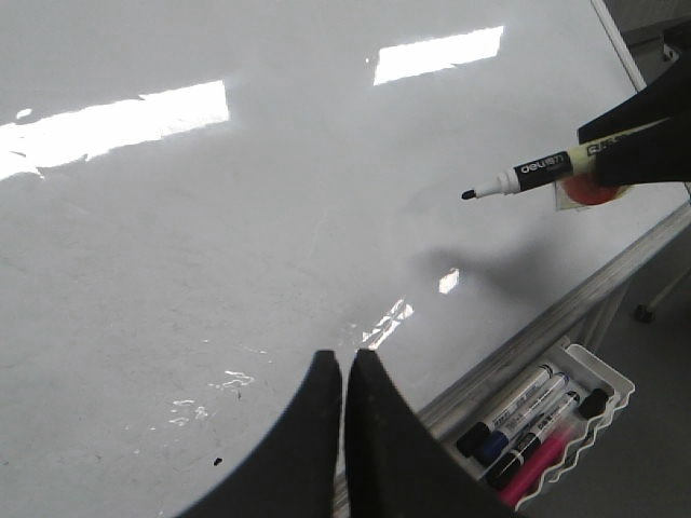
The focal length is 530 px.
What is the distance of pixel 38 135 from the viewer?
23.2 centimetres

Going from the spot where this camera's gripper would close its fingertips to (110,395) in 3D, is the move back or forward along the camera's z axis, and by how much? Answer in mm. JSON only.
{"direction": "forward", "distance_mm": 105}

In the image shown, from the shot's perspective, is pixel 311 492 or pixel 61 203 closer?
pixel 311 492

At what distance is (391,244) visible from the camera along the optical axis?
318mm

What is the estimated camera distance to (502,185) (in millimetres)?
297

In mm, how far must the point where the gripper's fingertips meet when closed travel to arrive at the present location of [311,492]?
52

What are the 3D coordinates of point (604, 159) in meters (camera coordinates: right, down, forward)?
(0.137, -0.042, 0.285)

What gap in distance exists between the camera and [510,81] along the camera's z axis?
42.3cm

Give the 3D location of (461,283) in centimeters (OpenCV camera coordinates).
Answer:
(7.4, 2.9, 33.9)

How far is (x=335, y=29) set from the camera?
0.339 metres

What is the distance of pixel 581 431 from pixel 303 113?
38.8 cm

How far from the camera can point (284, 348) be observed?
0.266 m

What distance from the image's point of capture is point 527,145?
16.26 inches

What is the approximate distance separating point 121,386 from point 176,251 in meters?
0.063

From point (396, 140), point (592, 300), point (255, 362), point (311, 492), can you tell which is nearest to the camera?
point (311, 492)

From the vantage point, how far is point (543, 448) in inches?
18.26

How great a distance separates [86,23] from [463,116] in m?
0.244

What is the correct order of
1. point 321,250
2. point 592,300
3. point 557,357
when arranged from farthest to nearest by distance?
point 557,357
point 592,300
point 321,250

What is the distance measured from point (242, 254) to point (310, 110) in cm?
9.9

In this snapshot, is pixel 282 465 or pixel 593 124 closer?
pixel 282 465

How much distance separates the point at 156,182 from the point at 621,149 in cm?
23.6

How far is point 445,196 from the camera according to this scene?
35.2 centimetres

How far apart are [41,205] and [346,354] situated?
0.521ft

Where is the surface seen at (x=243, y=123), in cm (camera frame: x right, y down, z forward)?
(-5.5, -6.1, 28.7)

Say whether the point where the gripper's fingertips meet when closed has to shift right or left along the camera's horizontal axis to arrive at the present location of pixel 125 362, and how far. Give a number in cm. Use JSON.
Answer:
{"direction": "left", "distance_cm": 9.3}

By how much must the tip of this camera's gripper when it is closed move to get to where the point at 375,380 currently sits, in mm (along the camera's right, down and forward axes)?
(6, -7, -20)

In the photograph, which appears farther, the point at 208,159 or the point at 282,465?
the point at 208,159
